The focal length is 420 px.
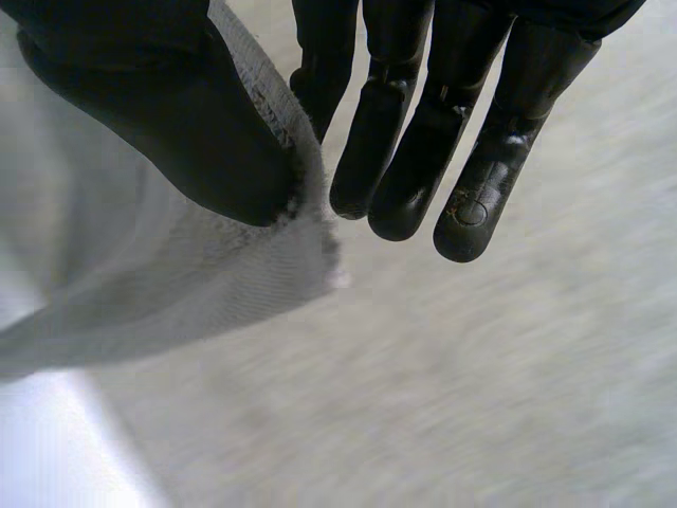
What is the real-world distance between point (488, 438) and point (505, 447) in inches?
0.97

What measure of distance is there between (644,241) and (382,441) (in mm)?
445

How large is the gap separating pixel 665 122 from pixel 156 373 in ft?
2.55

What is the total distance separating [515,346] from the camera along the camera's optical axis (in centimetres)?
55.4

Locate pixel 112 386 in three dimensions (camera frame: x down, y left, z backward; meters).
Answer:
(0.183, 0.297, -0.554)

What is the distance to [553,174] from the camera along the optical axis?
1.867 feet

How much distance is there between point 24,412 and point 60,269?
212 mm

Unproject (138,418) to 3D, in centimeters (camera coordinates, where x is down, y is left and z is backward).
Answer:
(22.4, 26.2, -55.1)

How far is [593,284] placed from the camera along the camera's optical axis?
0.56m

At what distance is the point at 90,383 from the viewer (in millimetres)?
531

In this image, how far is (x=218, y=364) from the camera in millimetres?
556

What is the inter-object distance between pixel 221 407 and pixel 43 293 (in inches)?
11.17

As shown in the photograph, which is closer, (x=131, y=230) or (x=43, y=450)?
(x=43, y=450)

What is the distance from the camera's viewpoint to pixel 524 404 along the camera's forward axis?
54.8 cm

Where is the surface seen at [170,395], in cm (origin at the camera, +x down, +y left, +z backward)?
(19.3, 21.9, -55.3)

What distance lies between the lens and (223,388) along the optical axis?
55.4 cm

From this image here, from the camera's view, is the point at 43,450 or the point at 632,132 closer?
the point at 43,450

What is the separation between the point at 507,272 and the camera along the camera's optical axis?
561 mm

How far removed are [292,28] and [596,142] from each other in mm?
454

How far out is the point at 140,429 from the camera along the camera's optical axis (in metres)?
0.55
